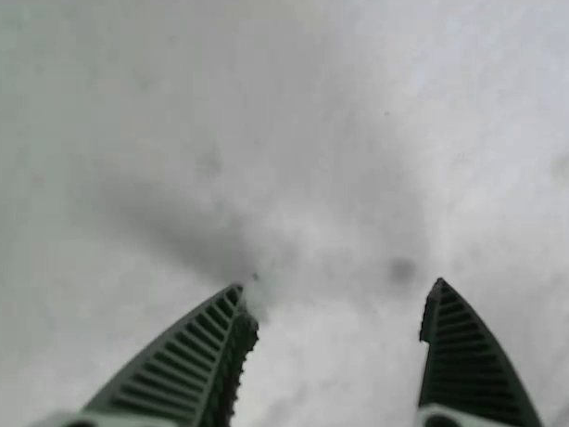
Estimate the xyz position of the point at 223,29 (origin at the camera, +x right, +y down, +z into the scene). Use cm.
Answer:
(-1.4, -4.3, 9.7)

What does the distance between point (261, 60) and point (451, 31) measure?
0.151ft

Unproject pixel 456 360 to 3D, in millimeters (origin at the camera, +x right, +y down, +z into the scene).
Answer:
(37, 32, 92)

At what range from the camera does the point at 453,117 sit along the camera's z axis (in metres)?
0.109

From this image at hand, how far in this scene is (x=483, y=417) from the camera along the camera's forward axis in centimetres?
7.8

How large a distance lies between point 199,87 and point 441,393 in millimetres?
86

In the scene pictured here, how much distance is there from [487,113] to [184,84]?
0.077 meters

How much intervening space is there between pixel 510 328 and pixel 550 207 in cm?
4.0

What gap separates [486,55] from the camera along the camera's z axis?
0.104 meters

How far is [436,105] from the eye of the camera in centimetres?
10.8

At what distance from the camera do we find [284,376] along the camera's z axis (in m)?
0.136

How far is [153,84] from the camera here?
0.332ft

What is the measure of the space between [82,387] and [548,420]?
154 millimetres

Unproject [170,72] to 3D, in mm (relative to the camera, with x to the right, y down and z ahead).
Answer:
(-27, -34, 100)

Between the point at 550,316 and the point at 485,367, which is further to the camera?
the point at 550,316

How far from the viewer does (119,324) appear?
12.4 cm

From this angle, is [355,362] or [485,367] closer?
[485,367]

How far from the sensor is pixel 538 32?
10.3 cm

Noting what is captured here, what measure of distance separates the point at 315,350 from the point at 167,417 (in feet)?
0.201

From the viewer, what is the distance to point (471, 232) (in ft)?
0.395

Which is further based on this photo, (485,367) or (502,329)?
(502,329)
